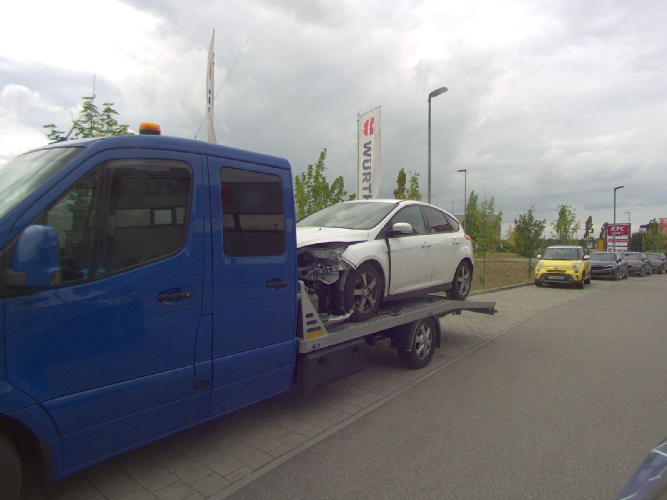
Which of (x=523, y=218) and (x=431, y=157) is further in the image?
(x=523, y=218)

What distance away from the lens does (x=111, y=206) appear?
2.43 m

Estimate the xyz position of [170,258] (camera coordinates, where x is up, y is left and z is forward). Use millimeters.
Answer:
(-53, 1053, 2673)

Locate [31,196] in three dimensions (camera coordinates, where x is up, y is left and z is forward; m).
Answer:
(0.26, 1.56, 2.13)

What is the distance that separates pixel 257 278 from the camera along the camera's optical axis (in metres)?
3.21

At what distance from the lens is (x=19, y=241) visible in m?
2.05

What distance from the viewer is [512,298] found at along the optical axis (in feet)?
40.2

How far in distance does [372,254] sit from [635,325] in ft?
21.5

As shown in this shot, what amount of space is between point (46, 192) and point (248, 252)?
178 centimetres

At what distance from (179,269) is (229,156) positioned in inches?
35.6

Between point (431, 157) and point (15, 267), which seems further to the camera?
point (431, 157)

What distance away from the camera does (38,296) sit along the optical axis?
83.5 inches

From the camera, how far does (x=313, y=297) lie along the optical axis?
4.48 m

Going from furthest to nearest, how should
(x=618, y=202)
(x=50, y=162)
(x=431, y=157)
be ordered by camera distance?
1. (x=618, y=202)
2. (x=431, y=157)
3. (x=50, y=162)

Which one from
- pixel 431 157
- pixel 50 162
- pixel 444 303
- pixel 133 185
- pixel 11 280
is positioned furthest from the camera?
pixel 431 157

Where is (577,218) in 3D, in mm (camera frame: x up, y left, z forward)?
(2521, -19950, 33813)

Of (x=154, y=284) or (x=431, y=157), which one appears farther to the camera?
(x=431, y=157)

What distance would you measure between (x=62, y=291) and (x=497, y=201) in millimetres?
24961

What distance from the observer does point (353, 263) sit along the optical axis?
424cm

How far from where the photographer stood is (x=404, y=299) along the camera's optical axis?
578 cm

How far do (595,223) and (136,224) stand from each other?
7067 cm

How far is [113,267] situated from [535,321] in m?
8.27

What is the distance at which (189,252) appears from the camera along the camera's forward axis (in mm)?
2760
